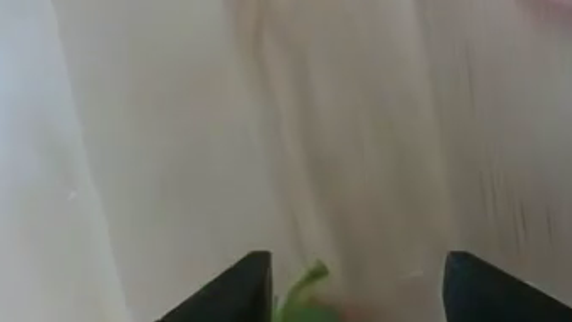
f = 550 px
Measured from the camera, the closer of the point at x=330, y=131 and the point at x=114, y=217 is the point at x=330, y=131.
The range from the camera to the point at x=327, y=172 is 13.3 cm.
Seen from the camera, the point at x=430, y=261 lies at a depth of 12.8 cm.
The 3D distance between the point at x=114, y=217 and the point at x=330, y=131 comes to 6.5 cm.
